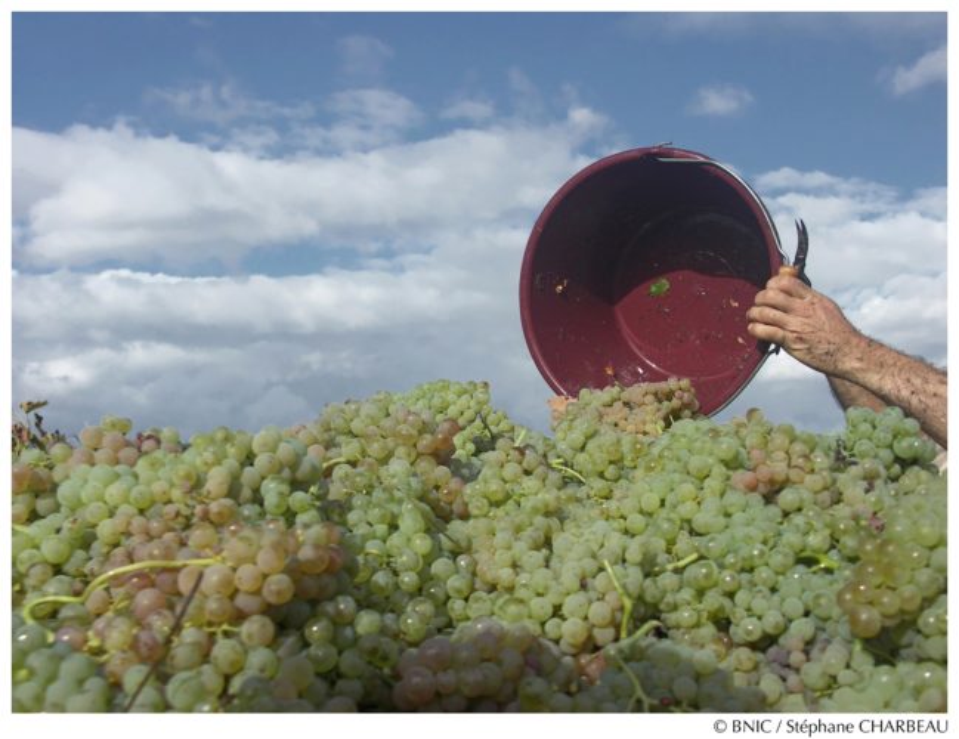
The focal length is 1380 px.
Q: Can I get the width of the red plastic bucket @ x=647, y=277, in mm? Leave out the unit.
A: 295
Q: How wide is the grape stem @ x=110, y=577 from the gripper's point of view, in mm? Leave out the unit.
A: 5
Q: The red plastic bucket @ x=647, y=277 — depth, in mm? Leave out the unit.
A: 1522
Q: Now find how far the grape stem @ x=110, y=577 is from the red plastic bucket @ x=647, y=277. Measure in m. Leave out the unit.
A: 0.802
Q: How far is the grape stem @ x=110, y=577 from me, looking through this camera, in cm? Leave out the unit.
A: 88.0
